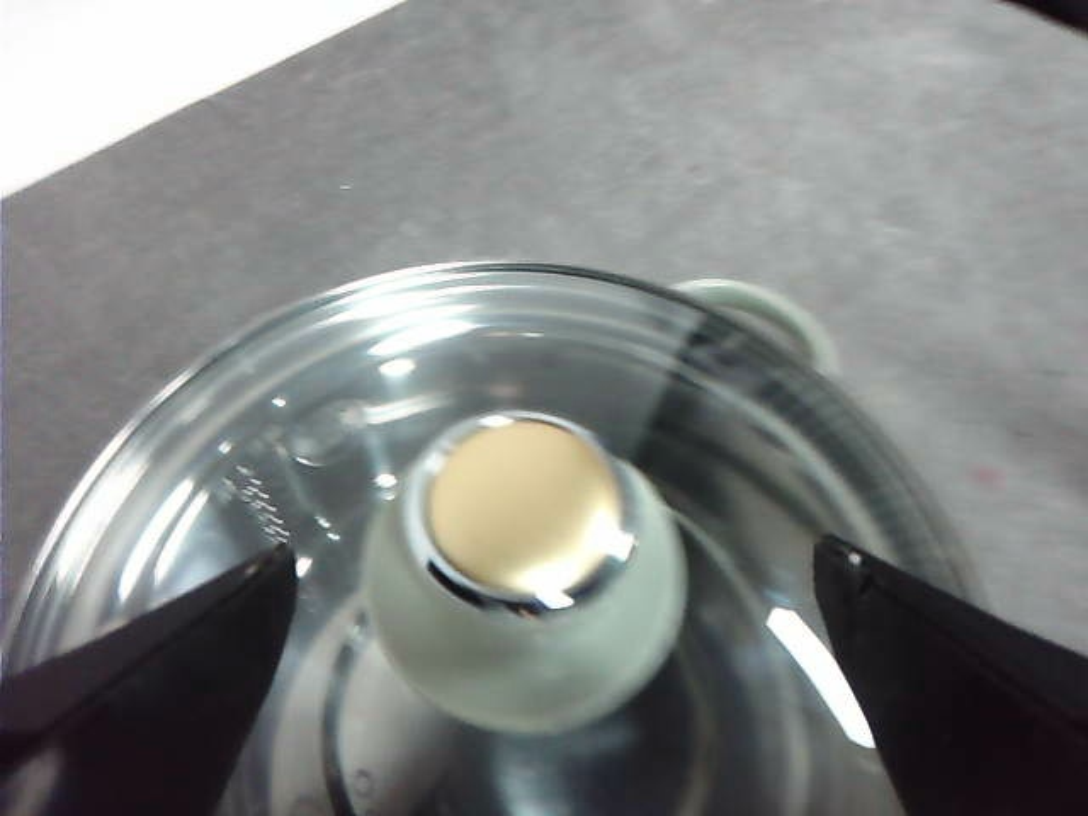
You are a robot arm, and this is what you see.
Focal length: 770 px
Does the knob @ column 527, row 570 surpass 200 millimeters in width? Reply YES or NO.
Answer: NO.
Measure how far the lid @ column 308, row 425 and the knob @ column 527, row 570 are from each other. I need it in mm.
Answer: 119
